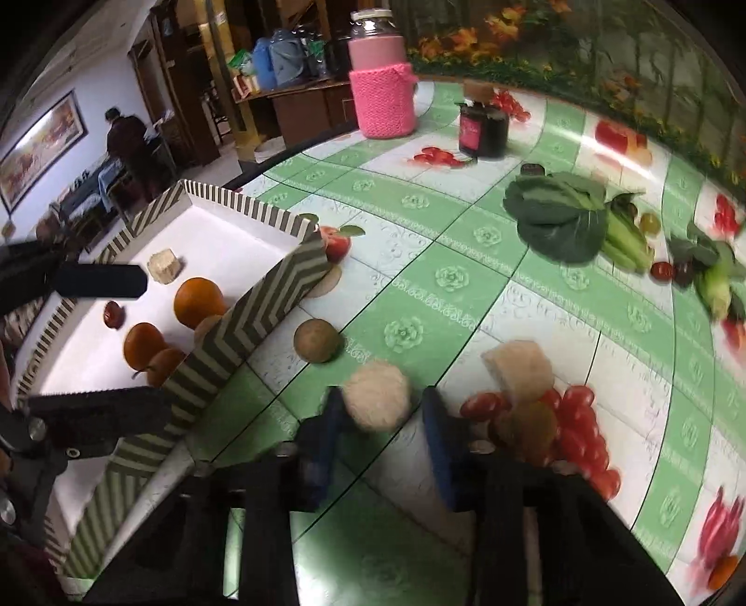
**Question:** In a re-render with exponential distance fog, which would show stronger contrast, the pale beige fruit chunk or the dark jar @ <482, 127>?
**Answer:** the pale beige fruit chunk

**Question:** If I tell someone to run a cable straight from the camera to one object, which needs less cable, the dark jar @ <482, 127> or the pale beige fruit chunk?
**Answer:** the pale beige fruit chunk

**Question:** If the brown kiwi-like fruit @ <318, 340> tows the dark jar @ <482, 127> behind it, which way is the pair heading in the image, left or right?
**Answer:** left

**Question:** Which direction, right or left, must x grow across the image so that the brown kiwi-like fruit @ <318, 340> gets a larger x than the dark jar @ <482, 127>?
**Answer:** left

